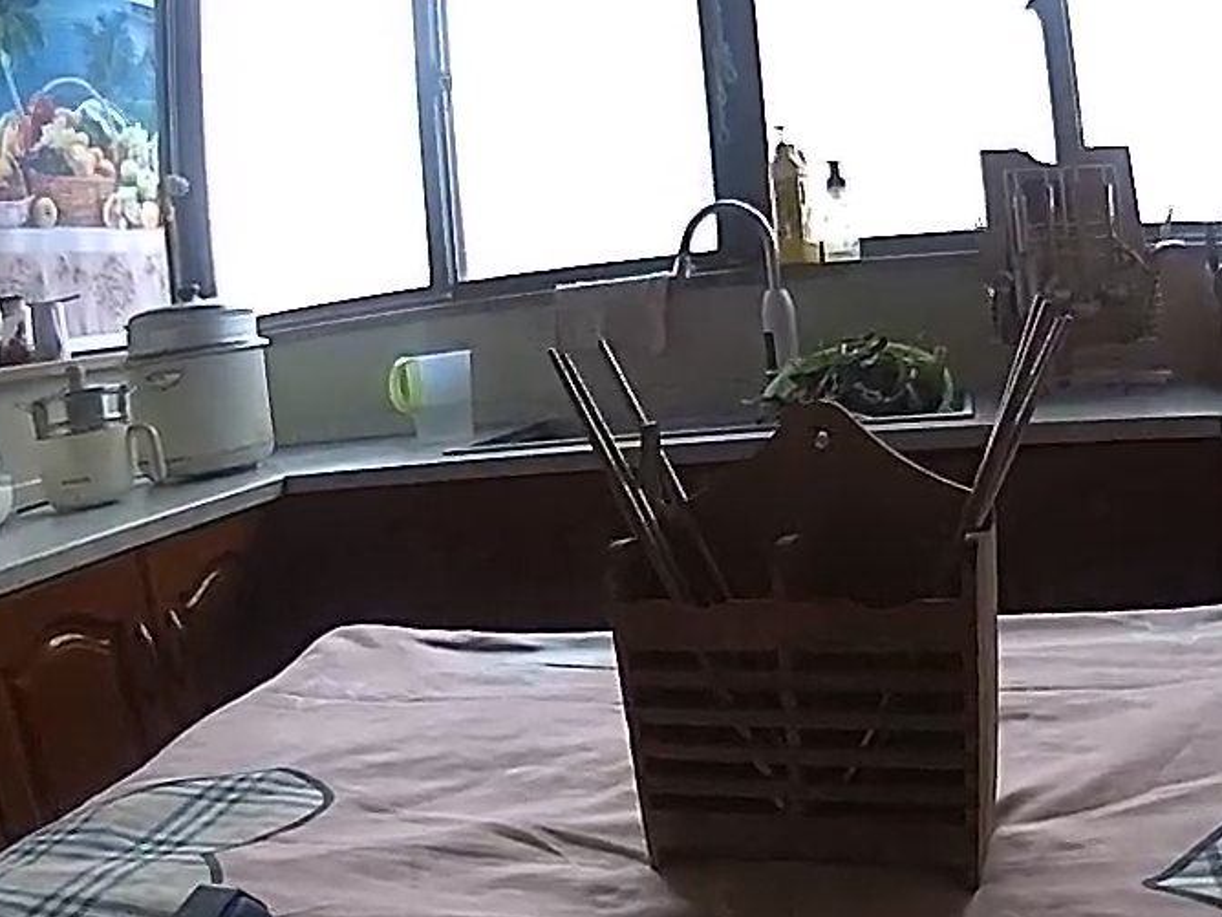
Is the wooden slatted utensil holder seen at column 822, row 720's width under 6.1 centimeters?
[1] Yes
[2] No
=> 2
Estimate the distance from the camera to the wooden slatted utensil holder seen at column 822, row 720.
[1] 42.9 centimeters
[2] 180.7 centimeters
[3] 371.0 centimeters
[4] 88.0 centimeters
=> 1
